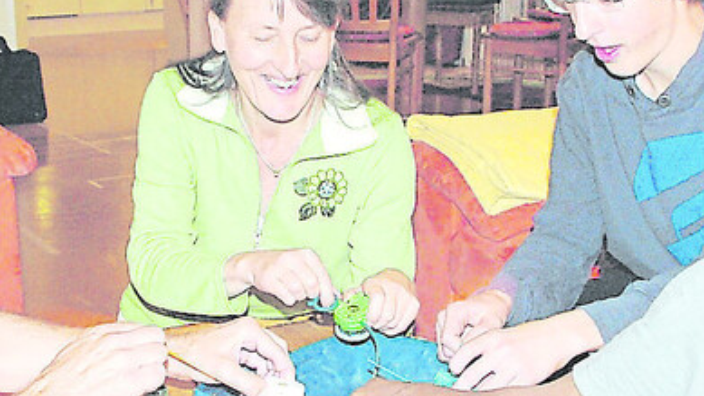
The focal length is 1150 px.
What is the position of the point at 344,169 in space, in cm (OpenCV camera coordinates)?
(-1, -5, 211)

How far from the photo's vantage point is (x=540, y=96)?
818 centimetres

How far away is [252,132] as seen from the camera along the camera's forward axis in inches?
83.3

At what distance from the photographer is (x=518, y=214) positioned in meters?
3.04

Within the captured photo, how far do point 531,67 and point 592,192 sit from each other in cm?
648

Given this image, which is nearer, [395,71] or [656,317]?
[656,317]

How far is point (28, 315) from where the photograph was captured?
1844mm

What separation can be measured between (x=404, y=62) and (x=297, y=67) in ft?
17.6

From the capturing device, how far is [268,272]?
185 centimetres

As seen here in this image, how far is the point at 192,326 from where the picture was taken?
1797 millimetres

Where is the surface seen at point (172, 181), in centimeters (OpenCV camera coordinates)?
(-33, -3, 208)

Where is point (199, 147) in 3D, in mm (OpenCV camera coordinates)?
(-276, -91, 2082)

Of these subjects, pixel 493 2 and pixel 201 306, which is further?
pixel 493 2

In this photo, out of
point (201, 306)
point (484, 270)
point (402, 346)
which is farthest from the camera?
point (484, 270)

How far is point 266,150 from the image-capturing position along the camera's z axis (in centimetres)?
212

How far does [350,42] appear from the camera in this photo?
6672 mm

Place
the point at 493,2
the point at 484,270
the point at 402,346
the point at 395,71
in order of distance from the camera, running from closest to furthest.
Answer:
the point at 402,346 < the point at 484,270 < the point at 395,71 < the point at 493,2

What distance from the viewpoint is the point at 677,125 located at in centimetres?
193

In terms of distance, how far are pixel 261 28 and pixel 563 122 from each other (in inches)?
22.9

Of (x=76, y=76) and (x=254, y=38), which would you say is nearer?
(x=254, y=38)

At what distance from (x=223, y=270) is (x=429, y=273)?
1384 millimetres

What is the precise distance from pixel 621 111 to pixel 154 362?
98 centimetres

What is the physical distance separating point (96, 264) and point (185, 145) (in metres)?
2.51
